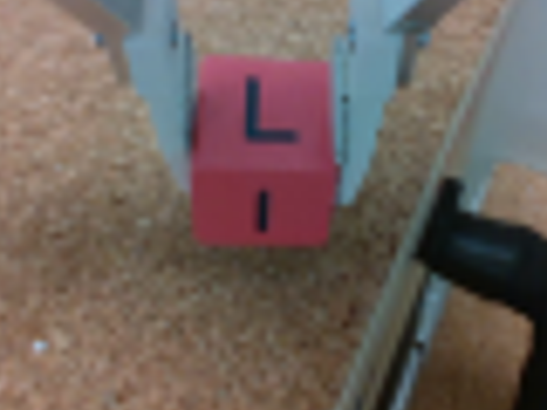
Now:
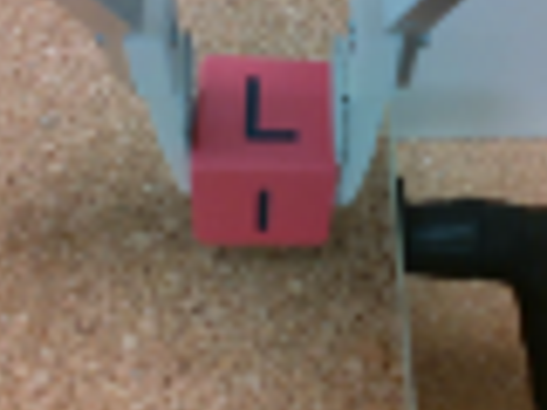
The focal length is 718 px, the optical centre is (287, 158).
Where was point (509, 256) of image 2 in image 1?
[539, 292]
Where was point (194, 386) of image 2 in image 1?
[181, 279]
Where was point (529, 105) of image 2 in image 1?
out of view
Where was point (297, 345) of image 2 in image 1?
[280, 280]
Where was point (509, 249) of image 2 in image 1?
[541, 286]
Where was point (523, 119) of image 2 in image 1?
out of view
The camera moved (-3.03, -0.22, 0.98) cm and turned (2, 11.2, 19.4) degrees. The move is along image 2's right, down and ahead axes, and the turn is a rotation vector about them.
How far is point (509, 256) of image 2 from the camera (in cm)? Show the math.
Same point in image 1: (539, 292)
Lens distortion: small
Corrected for the turn = (539, 292) rotated by (-2, -11.2, -19.4) degrees = (425, 246)
Shift in x = 425 - 509 = -84 px
Pixels from centre = 425 - 287 = 138 px
Depth = (focal length × move right - pixels from centre × move ahead) / shift = (718 × (-3.03) - 138 × 0.98) / (-84) = (-2175.54 - 135.24) / (-84) = -2310.78 / (-84) = 27.5 cm
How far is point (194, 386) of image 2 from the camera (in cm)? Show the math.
Same point in image 1: (181, 279)
Lens distortion: small
Corrected for the turn = (181, 279) rotated by (-2, -11.2, -19.4) degrees = (87, 365)
Shift in x = 87 - 194 = -107 px
Pixels from centre = 87 - 287 = -200 px
Depth = (focal length × move right - pixels from centre × move ahead) / shift = (718 × (-3.03) - (-200) × 0.98) / (-107) = (-2175.54 - (-196)) / (-107) = -1979.54 / (-107) = 18.5 cm
